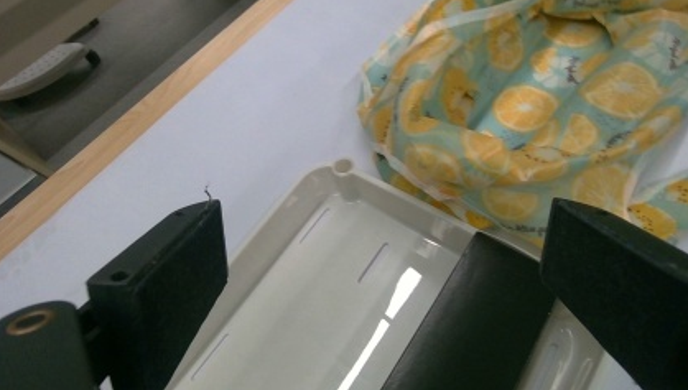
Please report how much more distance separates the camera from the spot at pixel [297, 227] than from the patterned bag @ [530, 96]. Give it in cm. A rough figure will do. 5 cm behind.
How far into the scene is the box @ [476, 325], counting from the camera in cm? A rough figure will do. 22 cm or so.
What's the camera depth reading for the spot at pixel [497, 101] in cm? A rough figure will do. 29 cm.
